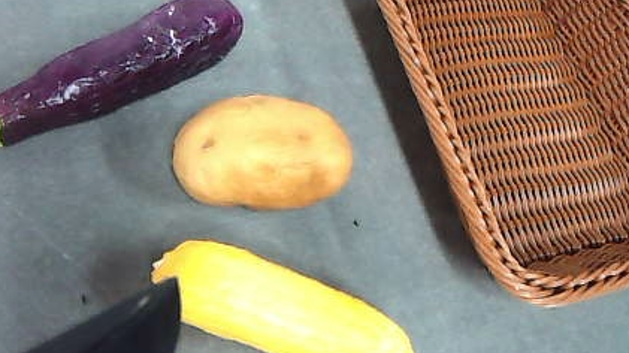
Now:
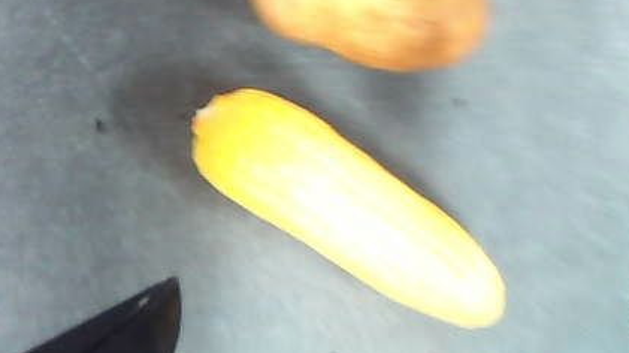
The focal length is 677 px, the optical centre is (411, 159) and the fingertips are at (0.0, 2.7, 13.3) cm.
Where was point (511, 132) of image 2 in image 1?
[401, 236]
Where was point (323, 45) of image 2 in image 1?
[239, 202]
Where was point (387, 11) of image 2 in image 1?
[276, 163]
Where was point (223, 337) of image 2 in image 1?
out of view
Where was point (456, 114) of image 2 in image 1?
[355, 232]
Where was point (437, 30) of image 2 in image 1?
[314, 167]
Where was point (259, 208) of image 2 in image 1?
[208, 321]
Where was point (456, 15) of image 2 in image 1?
[327, 155]
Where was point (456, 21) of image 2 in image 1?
[328, 158]
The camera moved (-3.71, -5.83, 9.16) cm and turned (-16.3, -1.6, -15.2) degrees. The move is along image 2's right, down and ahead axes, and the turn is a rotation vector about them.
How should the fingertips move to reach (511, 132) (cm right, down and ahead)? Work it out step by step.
Same point in image 1: (401, 236)
Lens distortion: small
With the camera's turn undone = (401, 236) rotated by (16.3, 1.6, 15.2) degrees = (426, 41)
Shift in y = 41 - 132 = -91 px
Pixels from centre = 41 - 159 = -118 px
Depth = (focal length * move down - pixels from centre * move ahead) / shift = (677 * (-5.83) - (-118) * 9.16) / (-91) = (-3946.91 - (-1080.88)) / (-91) = -2866.03 / (-91) = 31.5 cm
Right of the camera = (x - centre x) * depth / focal length = (511 - 411) * 31.5 / 677 = 4.7 cm
Down from the camera = (y - centre y) * depth / focal length = (132 - 159) * 31.5 / 677 = -1.3 cm
Offset = (right, down, depth) - fingertips = (4.7, -1.3, 31.5) - (0.0, 2.7, 13.3) = (4.7, -4.0, 18.2) cm
Would closing now pinch that exact spot? no
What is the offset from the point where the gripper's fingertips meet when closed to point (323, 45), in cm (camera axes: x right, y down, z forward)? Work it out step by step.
Same point in image 1: (239, 202)
Lens distortion: small
With the camera's turn undone = (239, 202) rotated by (16.3, 1.6, 15.2) degrees = (274, -37)
Shift in y = -37 - 45 = -82 px
Pixels from centre = -37 - 159 = -196 px
Depth = (focal length * move down - pixels from centre * move ahead) / shift = (677 * (-5.83) - (-196) * 9.16) / (-82) = (-3946.91 - (-1795.36)) / (-82) = -2151.55 / (-82) = 26.2 cm
Right of the camera = (x - centre x) * depth / focal length = (323 - 411) * 26.2 / 677 = -3.4 cm
Down from the camera = (y - centre y) * depth / focal length = (45 - 159) * 26.2 / 677 = -4.4 cm
Offset = (right, down, depth) - fingertips = (-3.4, -4.4, 26.2) - (0.0, 2.7, 13.3) = (-3.4, -7.1, 12.9) cm
Would closing now pinch that exact spot? no
